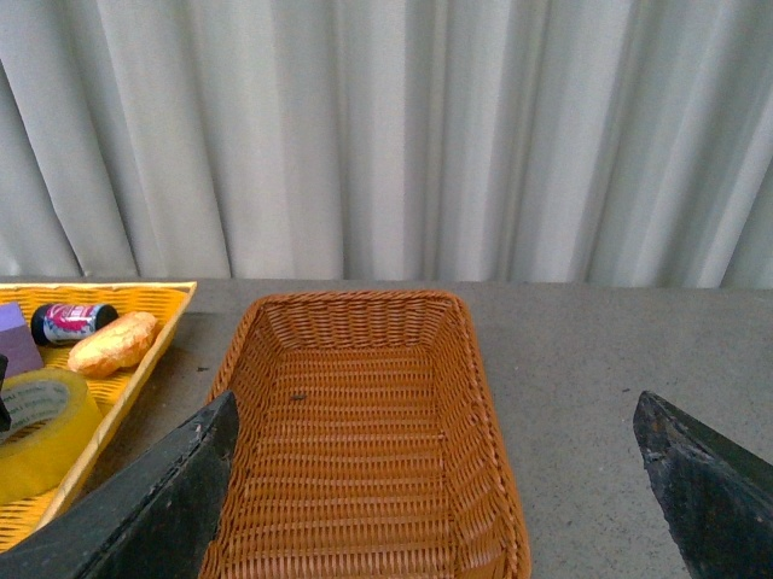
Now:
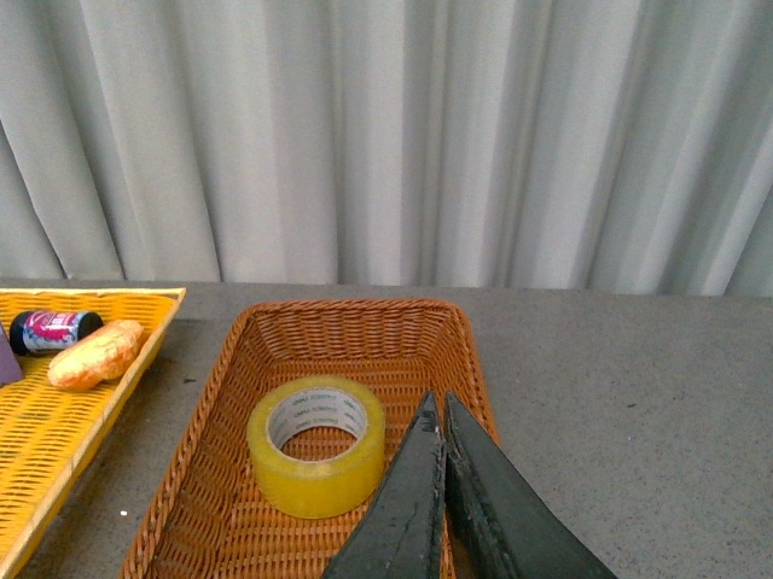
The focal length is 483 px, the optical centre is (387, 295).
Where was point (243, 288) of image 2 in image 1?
[252, 284]
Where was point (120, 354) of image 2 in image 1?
[136, 342]
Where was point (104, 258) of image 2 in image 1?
[119, 256]
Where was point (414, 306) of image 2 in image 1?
[417, 297]
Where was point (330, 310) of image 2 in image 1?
[336, 301]
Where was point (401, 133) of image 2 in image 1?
[403, 132]
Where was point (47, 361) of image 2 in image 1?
[66, 351]
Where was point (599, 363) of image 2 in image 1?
[596, 351]
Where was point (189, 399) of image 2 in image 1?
[202, 386]
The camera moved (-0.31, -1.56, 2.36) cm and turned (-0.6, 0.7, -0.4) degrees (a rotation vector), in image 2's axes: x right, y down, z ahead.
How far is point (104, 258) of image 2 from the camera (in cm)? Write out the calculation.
In image 1: (119, 256)
Lens distortion: small
Without the rotation = (119, 256) rotated by (0.6, -0.7, 0.4) degrees = (111, 249)
Parallax in y = 249 − 258 = -9 px, too small to triangulate
Depth by eye ≈ 67.5 cm
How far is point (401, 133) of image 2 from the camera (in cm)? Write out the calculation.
In image 1: (403, 132)
Lens distortion: small
Without the rotation = (403, 132) rotated by (0.6, -0.7, 0.4) degrees = (398, 126)
Parallax in y = 126 − 133 = -7 px, too small to triangulate
Depth by eye ≈ 58.5 cm
